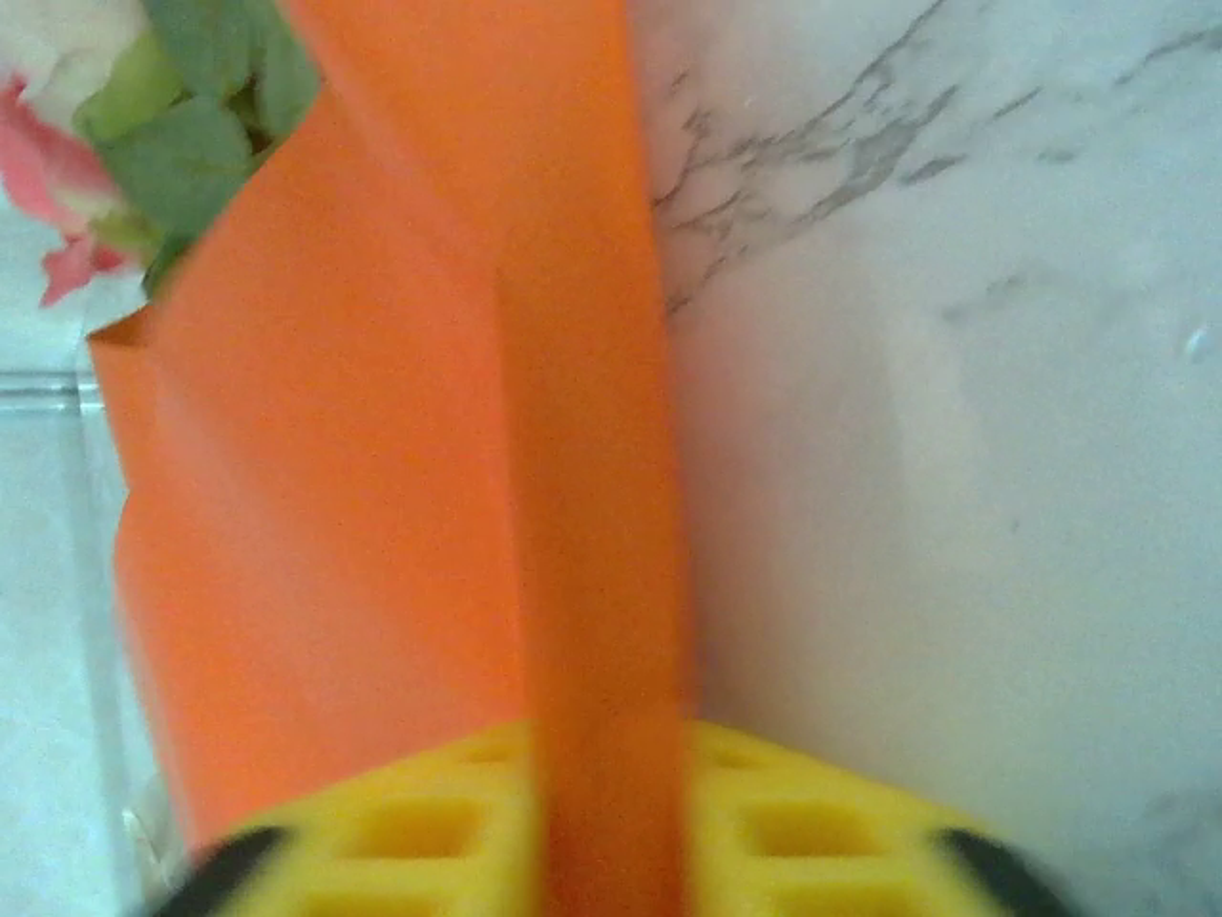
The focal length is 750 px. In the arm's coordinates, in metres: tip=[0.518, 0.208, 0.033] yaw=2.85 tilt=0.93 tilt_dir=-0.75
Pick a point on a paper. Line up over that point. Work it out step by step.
Paper: at (382, 478)
Spot straight below the gripper: (689, 727)
Error right in the picture ~ -0.058 m
Error up in the picture ~ 0.031 m
Picture right, in the arm's axes = (cos(yaw), sin(yaw)) = (cos(2.85), sin(2.85)) = (-0.958, 0.287)
Picture up, in the arm's axes = (-sin(yaw), cos(yaw)) = (-0.287, -0.958)
Move = error right * picture right + error up * picture up = -0.058 * (-0.958, 0.287) + 0.031 * (-0.287, -0.958) = (0.047, -0.046) m
Target = tip + move = (0.518, 0.208) + (0.047, -0.046) = (0.565, 0.162) m
Length of the move = sqrt(0.047**2 + (-0.046)**2) = 0.066 m
Lined up already (within 0.02 m)? 0.066 >= 0.02, so no
